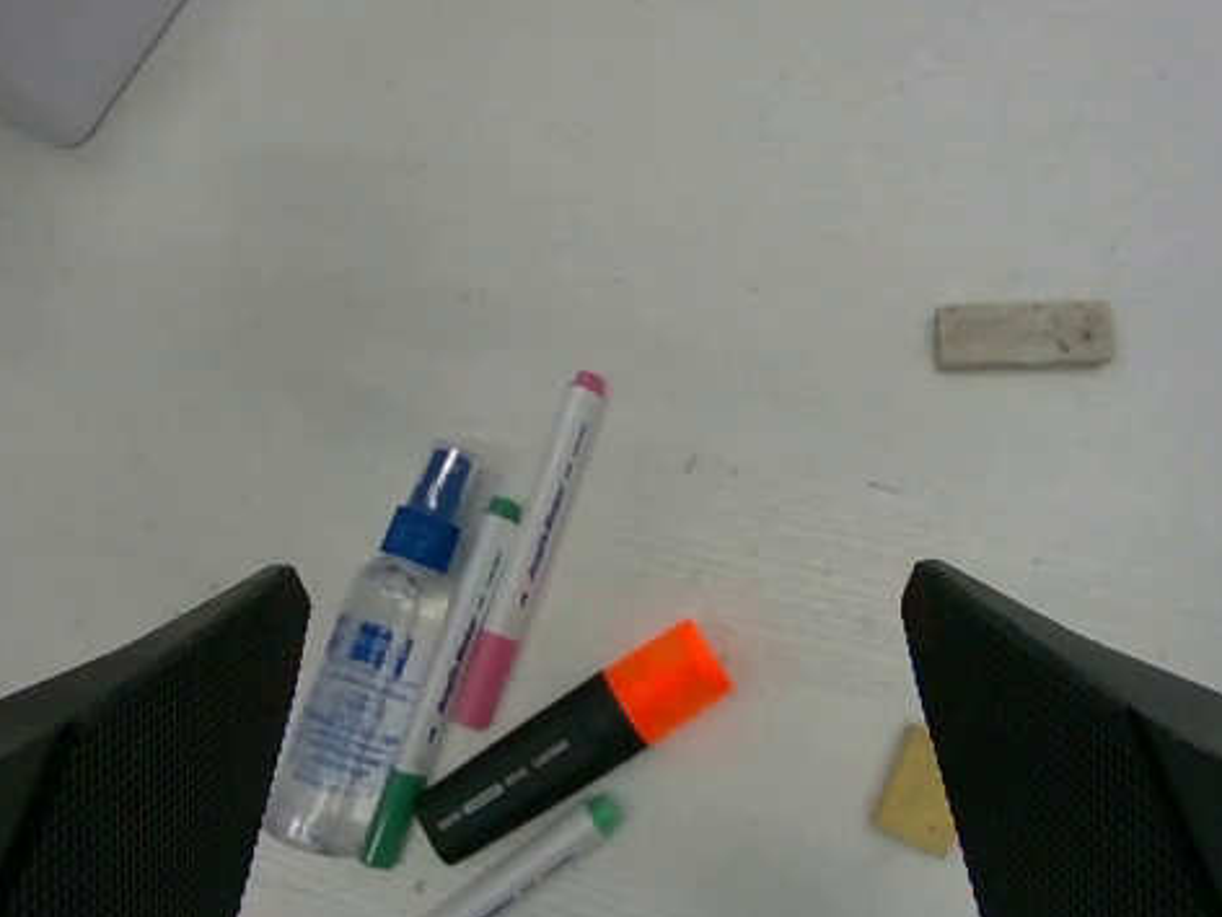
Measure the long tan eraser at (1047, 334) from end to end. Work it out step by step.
True span ≈ 5.5 cm
Edge pixels: (935, 337), (1111, 333)
Span in pixels = sqrt((1111 - 935)^2 + (337 - 333)^2) = 176 px
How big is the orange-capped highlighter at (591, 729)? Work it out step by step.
True span ≈ 10.3 cm
Edge pixels: (428, 833), (712, 653)
Span in pixels = sqrt((712 - 428)^2 + (833 - 653)^2) = 336 px
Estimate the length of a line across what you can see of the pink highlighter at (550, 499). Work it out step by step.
True span ≈ 12.3 cm
Edge pixels: (468, 727), (597, 374)
Span in pixels = sqrt((597 - 468)^2 + (727 - 374)^2) = 376 px
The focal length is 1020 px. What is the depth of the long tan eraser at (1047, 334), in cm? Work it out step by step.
Depth = focal length * true span / span in pixels = 1020 * 5.5 / 176 = 31.9 cm
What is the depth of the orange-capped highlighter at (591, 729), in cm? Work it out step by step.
Depth = focal length * true span / span in pixels = 1020 * 10.3 / 336 = 31.3 cm
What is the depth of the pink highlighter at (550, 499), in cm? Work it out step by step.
Depth = focal length * true span / span in pixels = 1020 * 12.3 / 376 = 33.4 cm
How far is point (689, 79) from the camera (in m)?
0.377
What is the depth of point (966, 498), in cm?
32.6
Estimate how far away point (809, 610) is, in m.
0.324
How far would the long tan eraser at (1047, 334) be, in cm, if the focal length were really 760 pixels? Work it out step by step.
Depth = focal length * true span / span in pixels = 760 * 5.5 / 176 = 23.8 cm
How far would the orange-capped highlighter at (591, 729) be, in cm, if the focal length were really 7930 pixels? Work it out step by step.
Depth = focal length * true span / span in pixels = 7930 * 10.3 / 336 = 243.1 cm
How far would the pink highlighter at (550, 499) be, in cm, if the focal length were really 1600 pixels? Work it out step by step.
Depth = focal length * true span / span in pixels = 1600 * 12.3 / 376 = 52.3 cm
